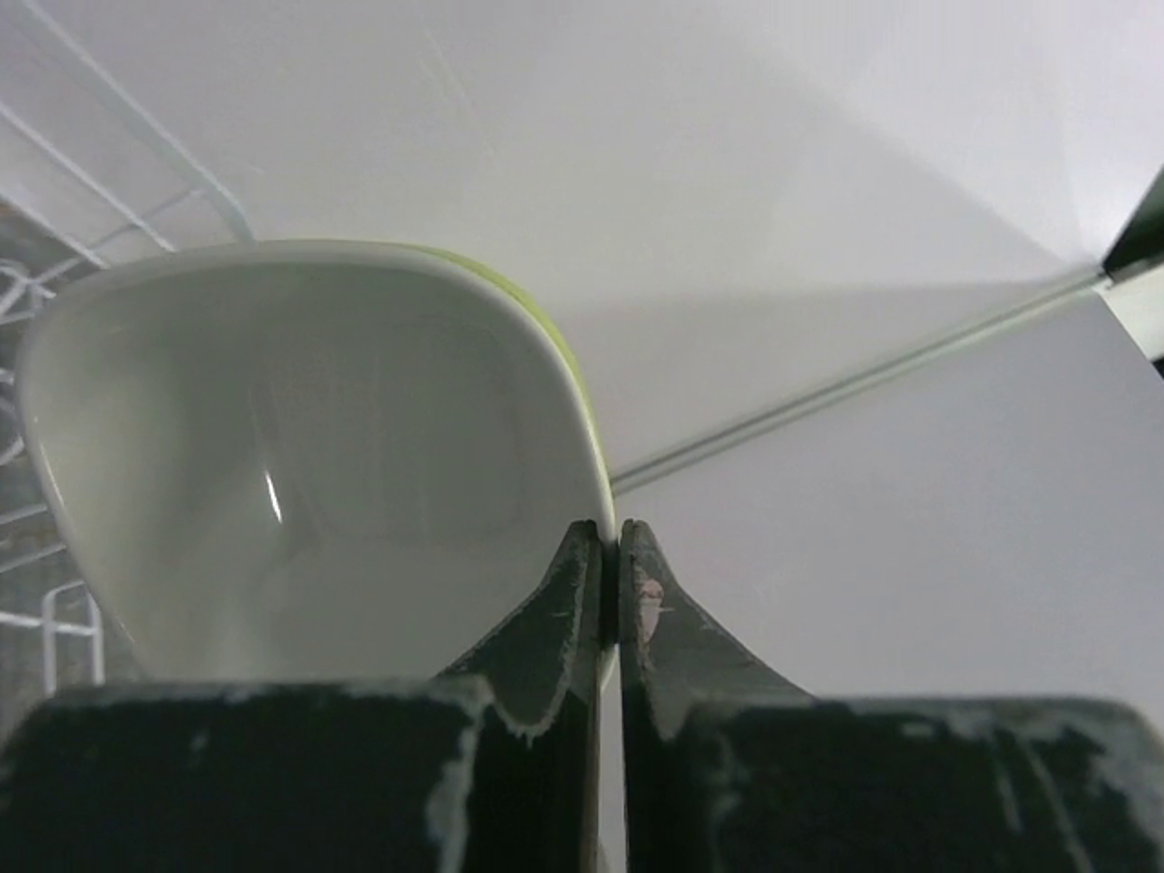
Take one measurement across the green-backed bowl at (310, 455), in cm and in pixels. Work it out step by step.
Real span ~ 10.1 cm
Opposite edges: (47, 500), (592, 422)
Span in pixels = sqrt((592 - 47)**2 + (500 - 422)**2) = 551 px
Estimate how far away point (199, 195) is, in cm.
47.7
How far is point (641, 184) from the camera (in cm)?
62.1
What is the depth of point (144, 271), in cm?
13.7
